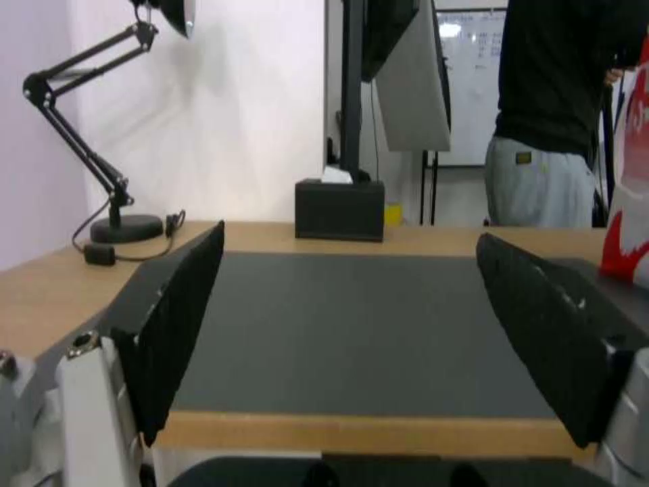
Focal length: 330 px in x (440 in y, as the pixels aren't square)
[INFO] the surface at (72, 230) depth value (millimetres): 926
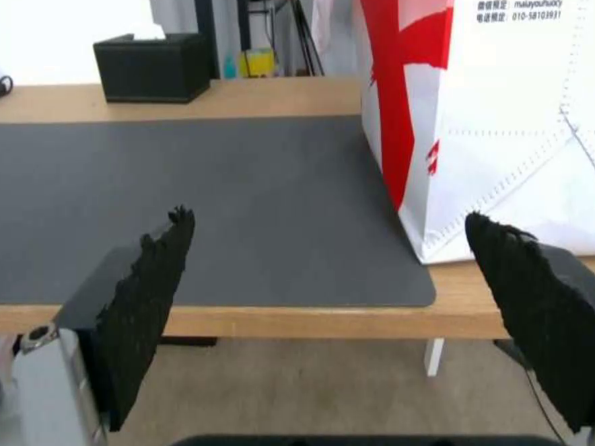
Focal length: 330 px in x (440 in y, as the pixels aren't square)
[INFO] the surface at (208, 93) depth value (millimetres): 756
